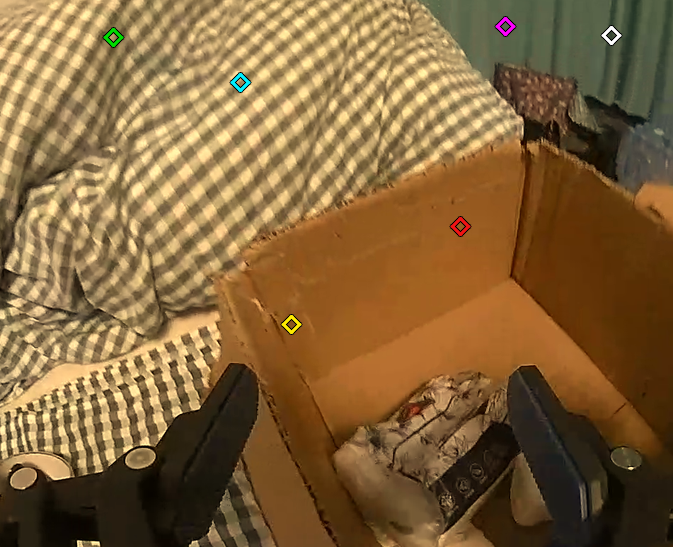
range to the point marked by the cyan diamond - 34.0 cm.
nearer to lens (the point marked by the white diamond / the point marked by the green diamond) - The point marked by the green diamond.
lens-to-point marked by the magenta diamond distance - 148.7 cm.
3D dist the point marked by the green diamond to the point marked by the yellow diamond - 28.9 cm.
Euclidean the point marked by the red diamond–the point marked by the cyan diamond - 21.7 cm.
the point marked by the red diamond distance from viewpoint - 31.0 cm.
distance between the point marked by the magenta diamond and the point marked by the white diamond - 65.6 cm.
